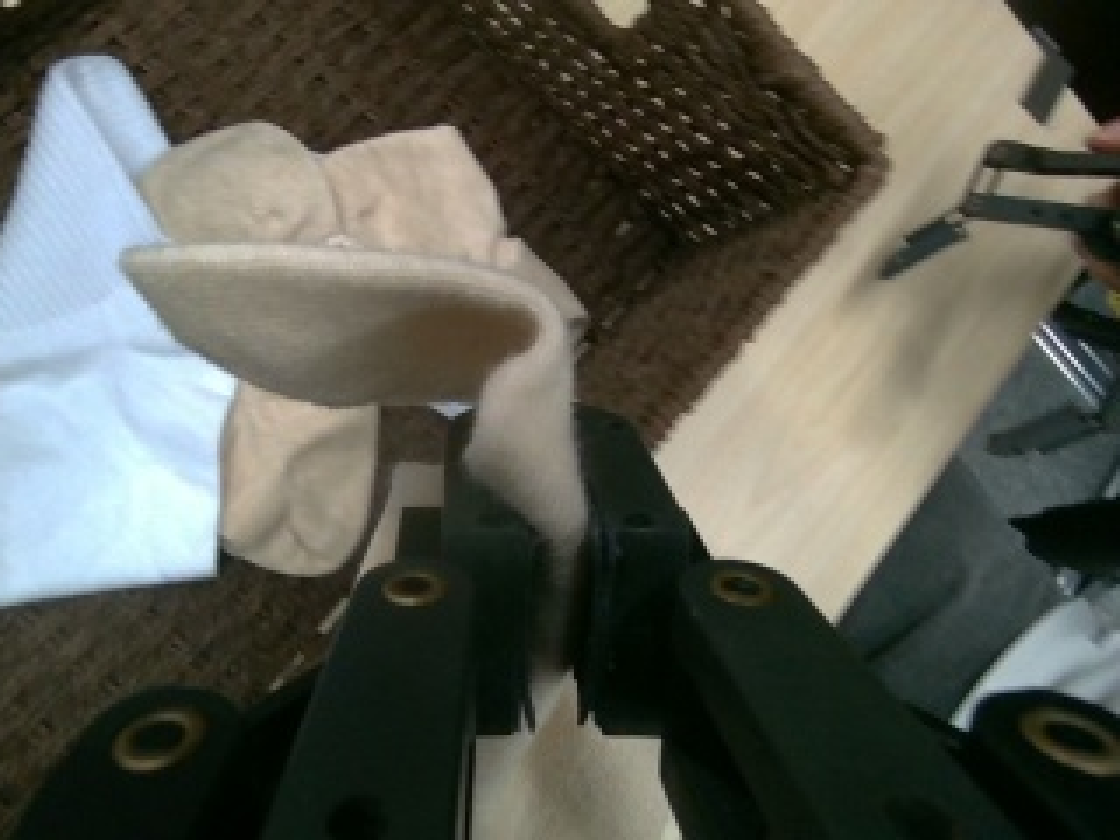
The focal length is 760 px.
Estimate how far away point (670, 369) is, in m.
0.241
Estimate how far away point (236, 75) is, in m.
0.300
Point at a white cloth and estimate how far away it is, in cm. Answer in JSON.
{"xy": [82, 516], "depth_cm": 26.1}
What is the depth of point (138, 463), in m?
0.268
